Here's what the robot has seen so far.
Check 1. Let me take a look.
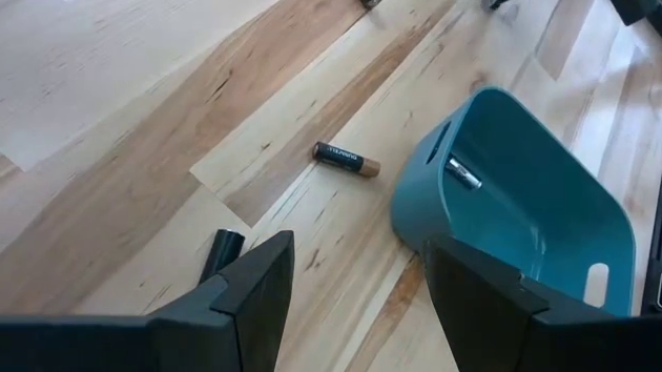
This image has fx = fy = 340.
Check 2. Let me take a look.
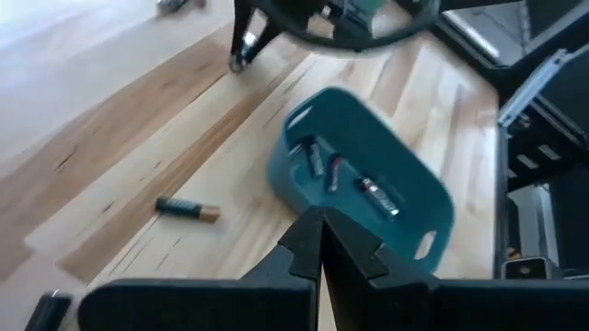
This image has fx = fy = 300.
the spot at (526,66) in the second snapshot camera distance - 542 millimetres
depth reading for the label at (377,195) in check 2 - 289 millimetres
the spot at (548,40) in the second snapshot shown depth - 512 millimetres
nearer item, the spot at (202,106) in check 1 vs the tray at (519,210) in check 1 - the spot at (202,106) in check 1
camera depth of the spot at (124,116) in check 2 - 228 millimetres
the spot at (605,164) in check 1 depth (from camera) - 351 millimetres
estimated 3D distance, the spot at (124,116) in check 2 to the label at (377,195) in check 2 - 229 millimetres
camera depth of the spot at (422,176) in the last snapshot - 269 millimetres
